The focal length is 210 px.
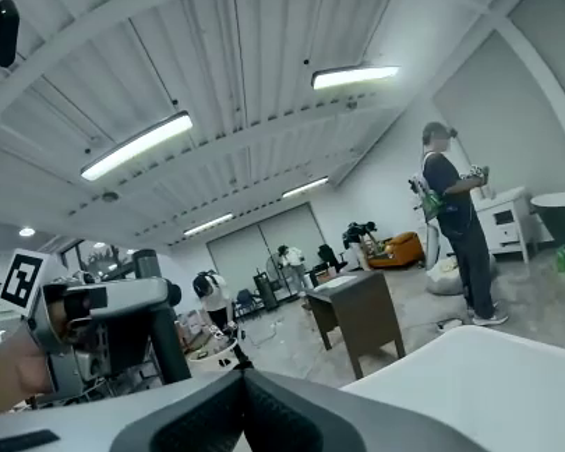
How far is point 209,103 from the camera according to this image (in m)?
2.07

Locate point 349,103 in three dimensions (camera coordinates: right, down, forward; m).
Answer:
(0.861, -1.551, 2.593)

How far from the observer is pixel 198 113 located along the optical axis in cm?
212.1

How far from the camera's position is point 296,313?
397.3cm

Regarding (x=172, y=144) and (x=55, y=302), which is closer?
(x=55, y=302)

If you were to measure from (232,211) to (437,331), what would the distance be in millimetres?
4210

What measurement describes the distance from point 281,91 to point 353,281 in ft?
7.18

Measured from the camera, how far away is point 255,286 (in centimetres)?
466.9

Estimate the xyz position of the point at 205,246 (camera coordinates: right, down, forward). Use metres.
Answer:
(-1.780, 0.437, 4.717)

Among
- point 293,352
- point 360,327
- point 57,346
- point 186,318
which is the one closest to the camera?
point 57,346

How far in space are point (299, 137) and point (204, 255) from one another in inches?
125.41

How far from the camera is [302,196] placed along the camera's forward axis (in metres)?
5.23

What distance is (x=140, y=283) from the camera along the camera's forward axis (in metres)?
0.16

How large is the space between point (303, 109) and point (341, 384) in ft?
10.46

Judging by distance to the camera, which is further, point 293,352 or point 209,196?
point 209,196

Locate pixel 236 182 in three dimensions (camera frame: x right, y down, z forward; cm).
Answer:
(-86.8, -86.4, 406.6)

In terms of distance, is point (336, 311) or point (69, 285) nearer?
point (69, 285)

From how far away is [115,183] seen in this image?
2.30 metres

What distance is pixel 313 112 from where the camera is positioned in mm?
2869

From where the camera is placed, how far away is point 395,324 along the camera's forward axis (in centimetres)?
144.9

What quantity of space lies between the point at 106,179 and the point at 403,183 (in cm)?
489.4

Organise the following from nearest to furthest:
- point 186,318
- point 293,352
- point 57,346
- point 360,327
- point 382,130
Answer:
point 57,346, point 360,327, point 293,352, point 382,130, point 186,318

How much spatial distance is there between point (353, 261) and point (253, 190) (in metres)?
2.88
